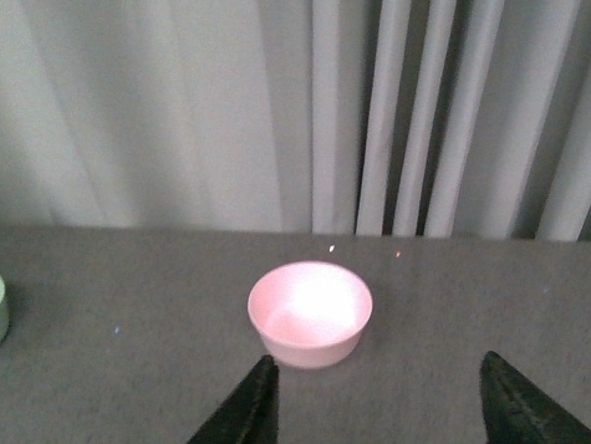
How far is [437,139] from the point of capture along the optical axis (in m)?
0.578

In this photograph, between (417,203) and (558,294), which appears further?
(417,203)

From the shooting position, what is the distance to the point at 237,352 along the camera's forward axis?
486 mm

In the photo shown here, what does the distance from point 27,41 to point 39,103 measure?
6.9cm

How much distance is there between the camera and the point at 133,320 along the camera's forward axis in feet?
1.741

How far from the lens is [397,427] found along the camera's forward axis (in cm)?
40.4

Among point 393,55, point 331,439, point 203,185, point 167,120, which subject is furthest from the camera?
point 203,185

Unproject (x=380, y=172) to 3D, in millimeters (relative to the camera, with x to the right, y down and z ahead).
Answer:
(101, -59, 587)

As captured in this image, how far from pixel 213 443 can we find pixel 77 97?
1.925ft

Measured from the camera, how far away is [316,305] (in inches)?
20.81

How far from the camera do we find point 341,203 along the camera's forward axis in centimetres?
62.6

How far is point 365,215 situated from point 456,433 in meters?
0.306

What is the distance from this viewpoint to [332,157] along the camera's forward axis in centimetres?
57.8

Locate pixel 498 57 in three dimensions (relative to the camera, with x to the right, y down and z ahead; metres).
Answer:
(0.213, -0.172, 0.515)

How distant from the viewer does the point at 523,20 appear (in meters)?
0.495

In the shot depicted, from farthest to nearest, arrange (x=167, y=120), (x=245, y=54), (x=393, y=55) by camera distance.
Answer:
(x=167, y=120), (x=245, y=54), (x=393, y=55)

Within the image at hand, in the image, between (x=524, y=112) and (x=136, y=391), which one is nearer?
(x=136, y=391)

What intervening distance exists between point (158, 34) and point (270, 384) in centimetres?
52.5

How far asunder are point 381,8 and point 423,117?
119mm

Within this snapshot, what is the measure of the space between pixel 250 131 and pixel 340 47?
146 mm

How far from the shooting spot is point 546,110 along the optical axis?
1.786ft

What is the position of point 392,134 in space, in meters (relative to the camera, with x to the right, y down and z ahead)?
(0.110, -0.098, 0.560)

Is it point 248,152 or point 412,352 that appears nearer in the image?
point 412,352
